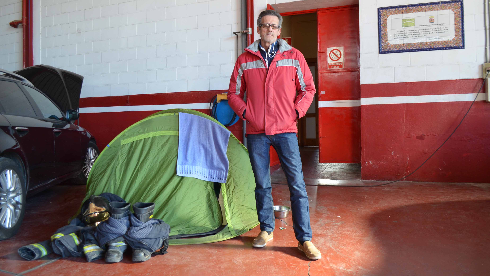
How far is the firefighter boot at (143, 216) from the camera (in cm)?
213.7
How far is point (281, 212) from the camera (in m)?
2.934
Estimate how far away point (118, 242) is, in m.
2.094
